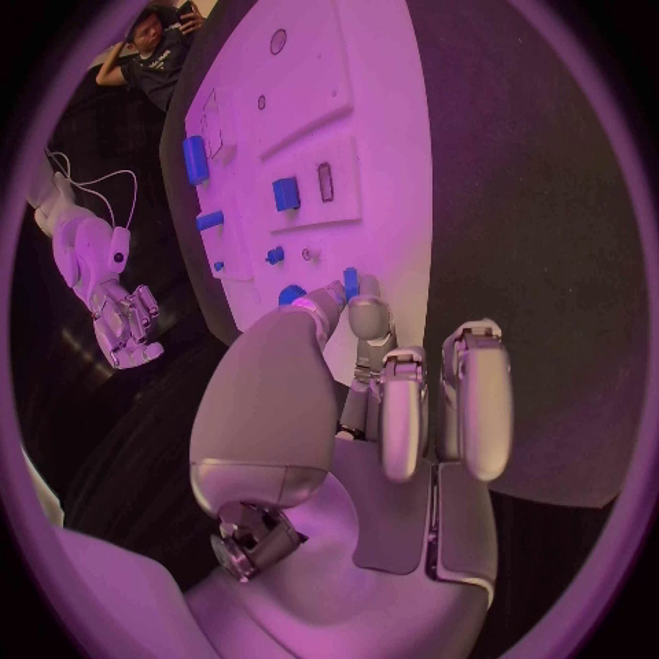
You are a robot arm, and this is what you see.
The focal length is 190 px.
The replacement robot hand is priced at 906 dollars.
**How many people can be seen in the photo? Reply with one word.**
One

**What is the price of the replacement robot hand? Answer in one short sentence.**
The replacement robot hand is priced at 906 dollars.

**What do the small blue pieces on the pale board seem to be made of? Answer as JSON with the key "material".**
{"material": "plastic"}

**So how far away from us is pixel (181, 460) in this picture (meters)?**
0.412m

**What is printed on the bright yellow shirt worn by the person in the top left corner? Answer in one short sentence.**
The shirt is dark, not bright yellow.

